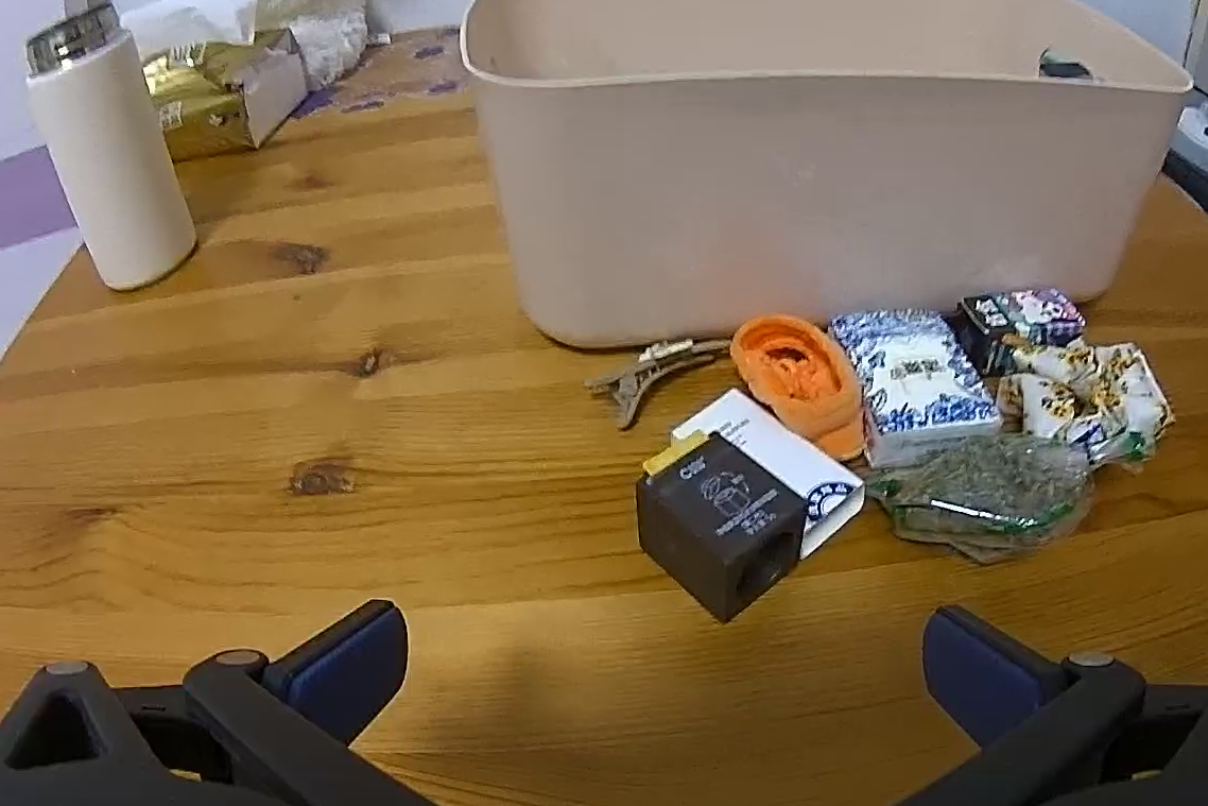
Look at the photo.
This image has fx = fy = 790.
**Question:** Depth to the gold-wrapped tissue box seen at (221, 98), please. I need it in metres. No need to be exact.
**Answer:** 0.46 metres

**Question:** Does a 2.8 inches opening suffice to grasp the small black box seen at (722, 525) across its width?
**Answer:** Yep

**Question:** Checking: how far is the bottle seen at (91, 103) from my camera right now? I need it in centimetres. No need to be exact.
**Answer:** 29 centimetres

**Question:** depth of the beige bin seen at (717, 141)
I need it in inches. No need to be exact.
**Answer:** 9 inches

